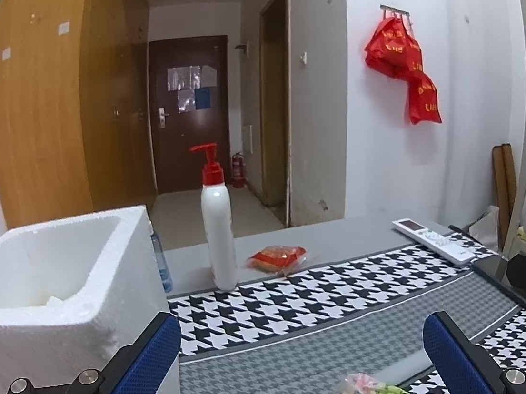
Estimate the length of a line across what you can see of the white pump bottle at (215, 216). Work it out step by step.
Physical size ≈ 3.8 cm
Edges: (202, 219), (231, 214)
Size in pixels = √((231 − 202)² + (219 − 214)²) = 29 px
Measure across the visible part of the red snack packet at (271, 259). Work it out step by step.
Physical size ≈ 8.6 cm
Edges: (248, 259), (303, 260)
Size in pixels = √((303 − 248)² + (260 − 259)²) = 55 px
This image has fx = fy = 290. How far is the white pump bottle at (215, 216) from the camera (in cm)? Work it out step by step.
Depth = focal length × physical size ÷ size in pixels = 290 × 3.8 ÷ 29 = 38.0 cm
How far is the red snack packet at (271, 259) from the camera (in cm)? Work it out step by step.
Depth = focal length × physical size ÷ size in pixels = 290 × 8.6 ÷ 55 = 45.3 cm
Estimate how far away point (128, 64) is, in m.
1.89
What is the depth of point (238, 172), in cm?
368.5
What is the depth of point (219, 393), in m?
0.24
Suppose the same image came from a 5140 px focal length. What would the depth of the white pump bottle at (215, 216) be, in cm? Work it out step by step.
Depth = focal length × physical size ÷ size in pixels = 5140 × 3.8 ÷ 29 = 673.5 cm
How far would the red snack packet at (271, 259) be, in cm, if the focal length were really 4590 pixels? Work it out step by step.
Depth = focal length × physical size ÷ size in pixels = 4590 × 8.6 ÷ 55 = 717.7 cm
